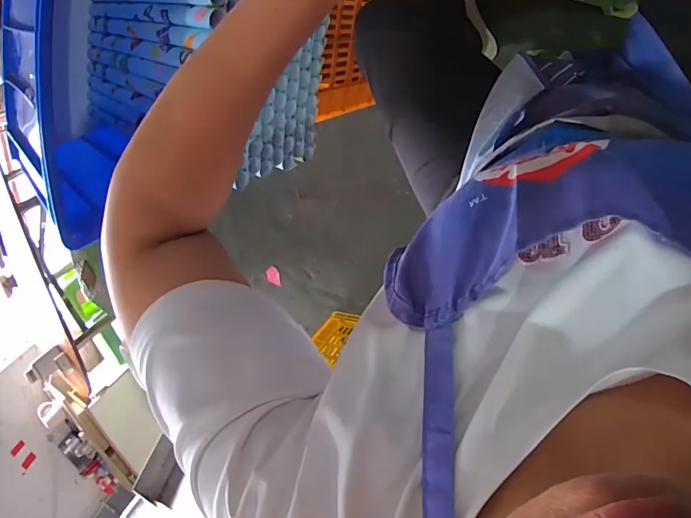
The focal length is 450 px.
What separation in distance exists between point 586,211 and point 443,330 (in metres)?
0.093

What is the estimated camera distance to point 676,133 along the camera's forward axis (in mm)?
311

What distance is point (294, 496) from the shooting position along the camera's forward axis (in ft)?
0.606

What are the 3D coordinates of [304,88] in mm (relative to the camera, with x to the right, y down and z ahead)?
(-77, -271, 685)

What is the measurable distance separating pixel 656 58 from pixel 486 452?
18.08 inches

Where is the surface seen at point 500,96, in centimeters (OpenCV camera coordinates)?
(18.6, -20.3, 49.9)

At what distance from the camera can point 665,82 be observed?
35.5cm

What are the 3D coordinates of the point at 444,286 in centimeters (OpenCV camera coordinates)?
(5.4, 1.5, 24.0)

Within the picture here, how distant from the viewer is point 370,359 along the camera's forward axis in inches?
8.87

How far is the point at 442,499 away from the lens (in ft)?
0.553

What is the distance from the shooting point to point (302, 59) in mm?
651

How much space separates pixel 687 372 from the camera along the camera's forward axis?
146 millimetres

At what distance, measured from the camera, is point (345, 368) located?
22.8cm

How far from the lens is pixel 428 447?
7.35 inches

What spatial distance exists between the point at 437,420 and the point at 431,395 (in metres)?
0.015
